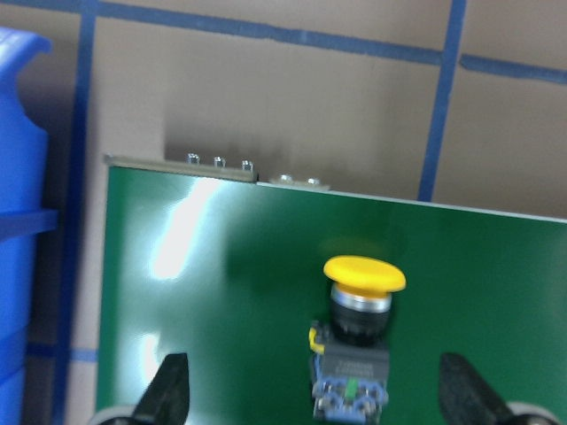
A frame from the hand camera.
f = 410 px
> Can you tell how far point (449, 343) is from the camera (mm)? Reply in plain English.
Maybe 224 mm.
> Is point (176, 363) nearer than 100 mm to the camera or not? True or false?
false
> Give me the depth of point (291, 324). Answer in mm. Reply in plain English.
It's roughly 223 mm from the lens.
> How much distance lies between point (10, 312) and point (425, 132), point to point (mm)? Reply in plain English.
Roughly 299 mm.
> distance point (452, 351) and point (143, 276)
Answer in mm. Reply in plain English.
About 173 mm, straight-line.
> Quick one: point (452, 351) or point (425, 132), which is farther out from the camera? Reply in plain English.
I think point (425, 132).
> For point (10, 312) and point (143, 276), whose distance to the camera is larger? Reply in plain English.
Point (10, 312) is the farther one.
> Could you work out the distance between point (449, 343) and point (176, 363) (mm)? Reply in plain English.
155 mm or so.
